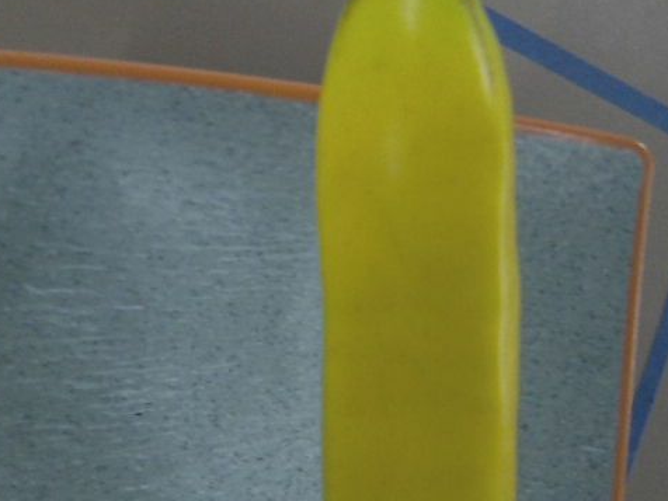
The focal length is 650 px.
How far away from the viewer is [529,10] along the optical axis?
0.248 metres

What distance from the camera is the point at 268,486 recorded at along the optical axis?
179 millimetres

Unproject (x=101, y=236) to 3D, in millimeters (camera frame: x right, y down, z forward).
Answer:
(-57, -3, 163)

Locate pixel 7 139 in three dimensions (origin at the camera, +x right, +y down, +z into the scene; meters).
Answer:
(-0.074, -0.025, 0.153)

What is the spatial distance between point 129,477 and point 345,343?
88mm

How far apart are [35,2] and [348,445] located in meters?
0.171

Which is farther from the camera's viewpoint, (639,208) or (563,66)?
(563,66)

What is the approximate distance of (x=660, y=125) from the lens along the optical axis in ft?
0.870

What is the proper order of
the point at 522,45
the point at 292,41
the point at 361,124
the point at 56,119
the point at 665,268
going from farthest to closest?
the point at 665,268 → the point at 522,45 → the point at 292,41 → the point at 56,119 → the point at 361,124

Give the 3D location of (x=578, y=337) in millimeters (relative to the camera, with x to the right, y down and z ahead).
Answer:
(75, 27, 196)

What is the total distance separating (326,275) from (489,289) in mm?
30

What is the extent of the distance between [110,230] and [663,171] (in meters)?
0.220

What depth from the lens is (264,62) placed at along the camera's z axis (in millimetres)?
225

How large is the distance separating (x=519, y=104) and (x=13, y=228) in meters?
0.180

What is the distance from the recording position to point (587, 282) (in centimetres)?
19.4

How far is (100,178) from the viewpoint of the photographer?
161 mm

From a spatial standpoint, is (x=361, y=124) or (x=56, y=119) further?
(x=56, y=119)

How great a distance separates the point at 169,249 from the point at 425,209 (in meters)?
0.081

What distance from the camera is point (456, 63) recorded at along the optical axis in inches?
4.37

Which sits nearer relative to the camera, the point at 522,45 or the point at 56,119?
the point at 56,119

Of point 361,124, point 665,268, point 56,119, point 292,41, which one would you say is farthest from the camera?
point 665,268

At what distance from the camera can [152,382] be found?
0.169 m

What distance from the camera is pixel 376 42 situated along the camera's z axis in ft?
0.356
